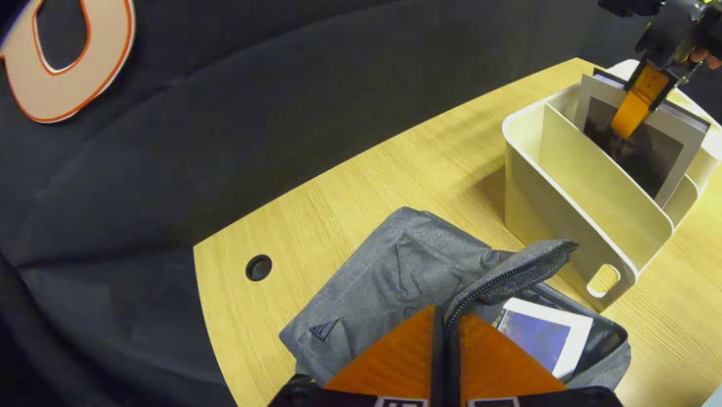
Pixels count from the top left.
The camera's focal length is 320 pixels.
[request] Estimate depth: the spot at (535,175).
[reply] That's 0.297 metres.
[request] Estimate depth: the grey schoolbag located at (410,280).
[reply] That's 0.415 metres.
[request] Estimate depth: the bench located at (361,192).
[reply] That's 0.594 metres.
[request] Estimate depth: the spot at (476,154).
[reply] That's 0.564 metres.
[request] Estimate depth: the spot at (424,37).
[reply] That's 0.469 metres.
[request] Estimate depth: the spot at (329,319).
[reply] That's 0.408 metres.
